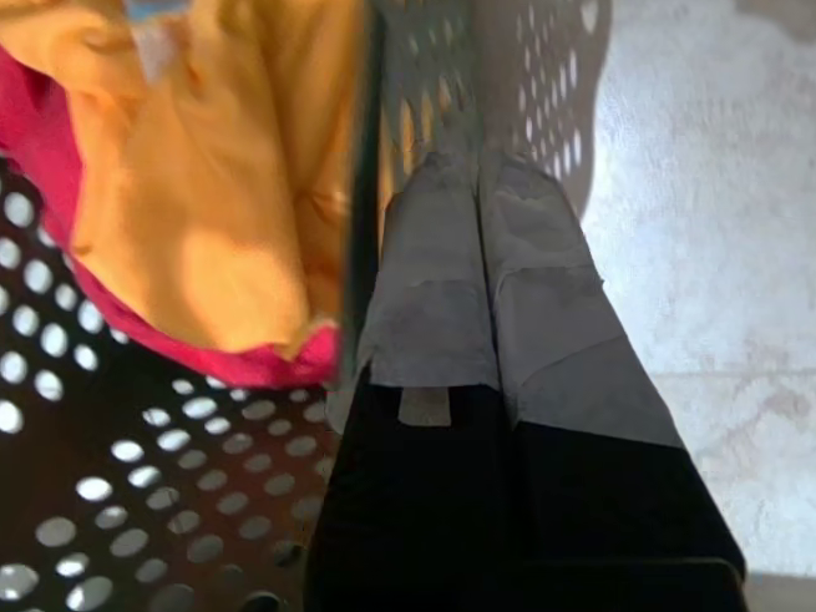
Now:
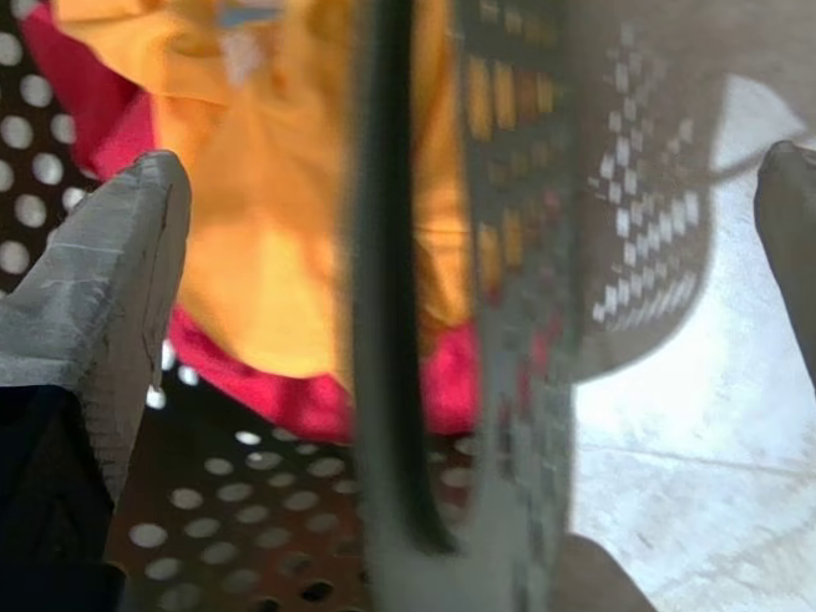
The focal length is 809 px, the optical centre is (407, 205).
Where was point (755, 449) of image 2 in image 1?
[703, 357]
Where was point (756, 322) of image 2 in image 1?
[692, 245]
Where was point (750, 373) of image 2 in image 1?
[691, 292]
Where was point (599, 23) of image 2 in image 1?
out of view
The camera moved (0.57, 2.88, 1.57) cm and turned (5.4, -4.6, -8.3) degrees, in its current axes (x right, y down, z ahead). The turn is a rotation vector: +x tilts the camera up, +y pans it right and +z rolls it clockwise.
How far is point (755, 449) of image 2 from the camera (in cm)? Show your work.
Same point in image 1: (703, 357)
Lens distortion: small
Without the rotation = (703, 357) rotated by (-5.4, 4.6, 8.3) degrees = (755, 493)
Shift in y = 493 - 449 = 44 px
Pixels from centre = 493 - 205 = 288 px
Depth = (focal length * move down - pixels from centre * move ahead) / shift = (809 * 2.88 - 288 * 1.57) / 44 = (2329.92 - 452.16) / 44 = 1877.76 / 44 = 42.7 cm
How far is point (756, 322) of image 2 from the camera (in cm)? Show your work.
Same point in image 1: (692, 245)
Lens distortion: small
Without the rotation = (692, 245) rotated by (-5.4, 4.6, 8.3) degrees = (756, 372)
Shift in y = 372 - 322 = 50 px
Pixels from centre = 372 - 205 = 167 px
Depth = (focal length * move down - pixels from centre * move ahead) / shift = (809 * 2.88 - 167 * 1.57) / 50 = (2329.92 - 262.19) / 50 = 2067.73 / 50 = 41.4 cm
